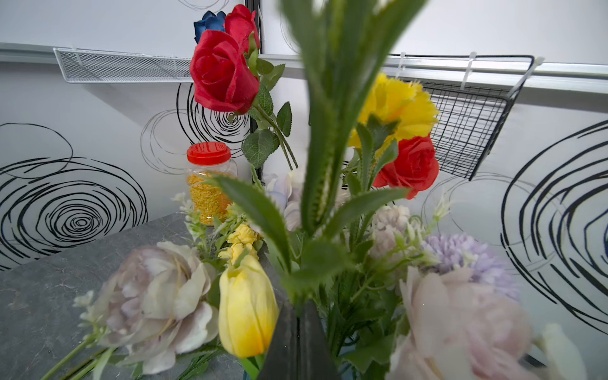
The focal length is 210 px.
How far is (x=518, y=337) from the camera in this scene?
0.082 metres

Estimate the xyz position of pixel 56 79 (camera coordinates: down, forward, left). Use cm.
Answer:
(-21.9, 45.1, 51.3)

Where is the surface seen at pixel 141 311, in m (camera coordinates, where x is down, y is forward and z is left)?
(0.052, 0.097, 0.071)

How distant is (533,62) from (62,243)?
1.011 meters

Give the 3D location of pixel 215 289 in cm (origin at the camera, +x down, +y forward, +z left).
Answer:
(5.1, 11.5, 4.4)

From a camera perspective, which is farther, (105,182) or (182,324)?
(105,182)

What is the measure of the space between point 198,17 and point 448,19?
23.73 inches

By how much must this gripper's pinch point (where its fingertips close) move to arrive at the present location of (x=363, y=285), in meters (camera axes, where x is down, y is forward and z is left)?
(0.008, 0.042, -0.042)

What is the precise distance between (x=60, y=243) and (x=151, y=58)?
50.4 centimetres

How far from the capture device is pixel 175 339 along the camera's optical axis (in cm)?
10.5

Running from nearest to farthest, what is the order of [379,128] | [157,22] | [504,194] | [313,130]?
[313,130]
[379,128]
[504,194]
[157,22]

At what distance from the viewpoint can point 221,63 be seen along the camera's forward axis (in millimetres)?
174

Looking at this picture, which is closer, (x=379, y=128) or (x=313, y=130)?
(x=313, y=130)

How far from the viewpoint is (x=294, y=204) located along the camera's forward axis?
149mm

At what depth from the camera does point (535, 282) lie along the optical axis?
0.374m

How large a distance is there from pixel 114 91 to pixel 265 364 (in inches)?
27.28

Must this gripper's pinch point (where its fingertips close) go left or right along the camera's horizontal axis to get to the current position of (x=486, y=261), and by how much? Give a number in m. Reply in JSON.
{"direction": "right", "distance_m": 0.111}

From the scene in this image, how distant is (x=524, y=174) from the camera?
35.1cm

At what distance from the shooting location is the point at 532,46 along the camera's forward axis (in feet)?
0.995

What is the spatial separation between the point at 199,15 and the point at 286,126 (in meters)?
0.539

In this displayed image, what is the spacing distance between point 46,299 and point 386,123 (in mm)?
643

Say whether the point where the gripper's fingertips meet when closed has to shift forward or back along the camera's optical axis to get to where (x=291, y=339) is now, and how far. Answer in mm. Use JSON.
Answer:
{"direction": "back", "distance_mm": 25}

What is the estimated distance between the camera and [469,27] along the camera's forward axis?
0.343m

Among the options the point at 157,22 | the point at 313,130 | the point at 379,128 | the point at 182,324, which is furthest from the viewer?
the point at 157,22

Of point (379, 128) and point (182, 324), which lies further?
point (379, 128)

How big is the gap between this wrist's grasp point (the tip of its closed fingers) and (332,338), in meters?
0.052

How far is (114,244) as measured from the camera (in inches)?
20.89
